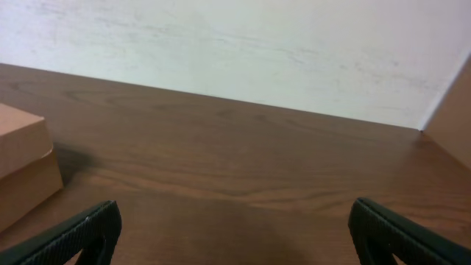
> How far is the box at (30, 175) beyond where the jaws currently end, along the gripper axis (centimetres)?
Roughly 13.2 centimetres.
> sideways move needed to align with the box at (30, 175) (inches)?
It comes to 8.4 inches left.
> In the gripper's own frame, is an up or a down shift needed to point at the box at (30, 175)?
It's down in the gripper's frame.
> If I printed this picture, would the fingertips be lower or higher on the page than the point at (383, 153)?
In the picture, the fingertips appear lower than the point at (383, 153).
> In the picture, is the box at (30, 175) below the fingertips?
No.
